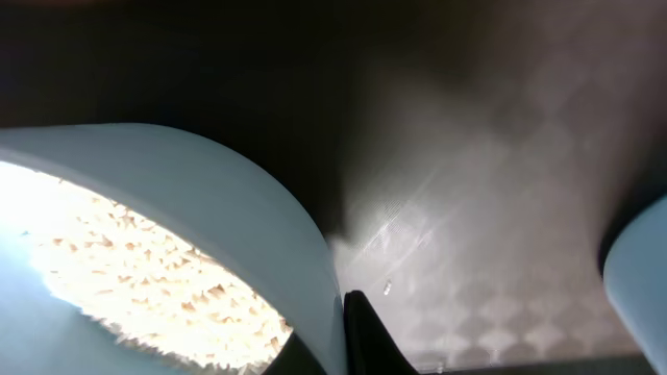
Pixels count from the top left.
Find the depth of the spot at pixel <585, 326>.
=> 123 millimetres
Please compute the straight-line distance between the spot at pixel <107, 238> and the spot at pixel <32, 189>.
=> 23 millimetres
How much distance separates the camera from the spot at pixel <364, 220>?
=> 103 millimetres
